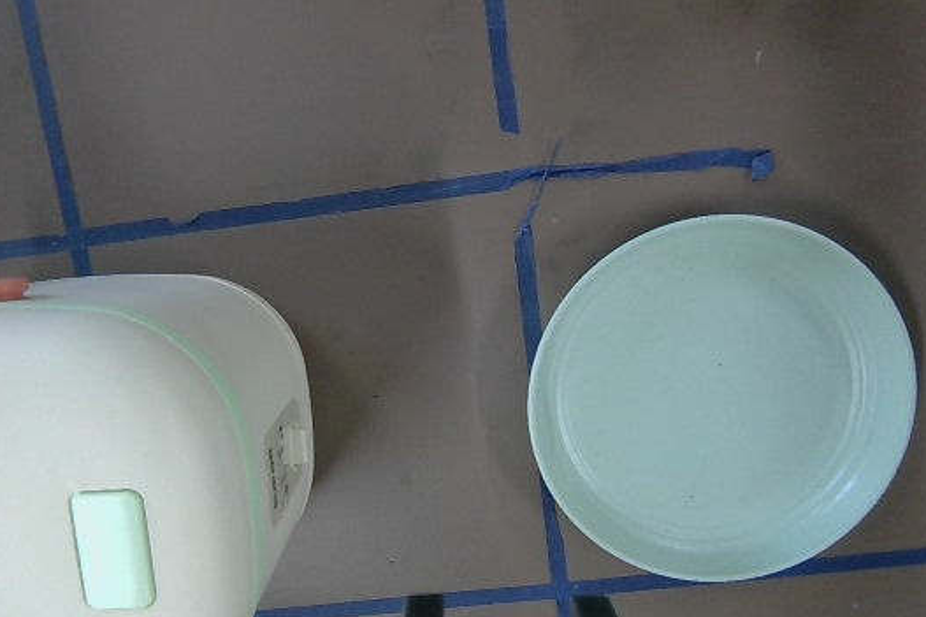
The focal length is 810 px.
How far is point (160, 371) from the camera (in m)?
0.286
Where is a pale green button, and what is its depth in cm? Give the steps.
Pixel: (109, 517)
Edges: (105, 490), (121, 609)
Apparent span = √((121 - 105)² + (609 - 490)²) = 120 px
Physical span ≈ 4.4 cm
Distance = focal length · physical span / apparent span = 810 · 4.4 / 120 = 29.7 cm
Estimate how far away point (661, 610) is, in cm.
47.9
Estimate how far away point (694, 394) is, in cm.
44.3
